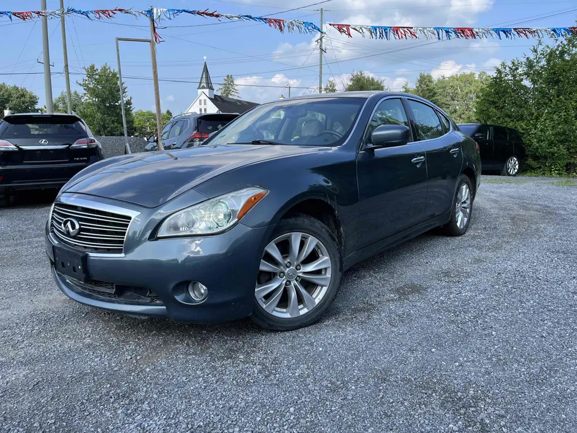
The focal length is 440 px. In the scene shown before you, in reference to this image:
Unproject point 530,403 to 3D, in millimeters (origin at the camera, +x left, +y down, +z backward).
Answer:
(-1115, 863, -2027)

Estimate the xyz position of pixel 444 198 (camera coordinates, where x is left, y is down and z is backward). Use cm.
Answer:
(-161, -18, -454)

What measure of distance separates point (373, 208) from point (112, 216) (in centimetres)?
186

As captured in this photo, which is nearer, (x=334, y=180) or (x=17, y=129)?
(x=334, y=180)

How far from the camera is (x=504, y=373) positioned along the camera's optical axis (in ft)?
7.48

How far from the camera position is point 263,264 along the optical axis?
8.38 ft

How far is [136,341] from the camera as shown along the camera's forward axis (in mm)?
2648

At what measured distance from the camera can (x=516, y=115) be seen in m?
14.2

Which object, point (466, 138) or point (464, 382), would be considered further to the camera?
point (466, 138)

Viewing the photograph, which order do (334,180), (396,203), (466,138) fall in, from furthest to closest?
(466,138)
(396,203)
(334,180)

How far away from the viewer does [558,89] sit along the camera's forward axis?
1346cm

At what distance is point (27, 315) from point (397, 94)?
11.7 feet

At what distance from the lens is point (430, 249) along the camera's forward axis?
4652 mm

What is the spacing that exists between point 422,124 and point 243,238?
2760 mm

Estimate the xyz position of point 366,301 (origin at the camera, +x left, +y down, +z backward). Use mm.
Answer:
(-574, 628, -3236)

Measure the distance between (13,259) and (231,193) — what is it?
3.20 metres

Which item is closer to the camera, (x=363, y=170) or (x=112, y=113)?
(x=363, y=170)

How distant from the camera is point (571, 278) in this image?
3.74 meters

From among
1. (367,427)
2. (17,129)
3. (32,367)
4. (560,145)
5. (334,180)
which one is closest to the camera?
(367,427)

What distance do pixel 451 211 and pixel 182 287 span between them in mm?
3379

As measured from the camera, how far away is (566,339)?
2.65 m

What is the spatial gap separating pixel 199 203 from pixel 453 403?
1.59 metres

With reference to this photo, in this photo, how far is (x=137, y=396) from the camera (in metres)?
2.11
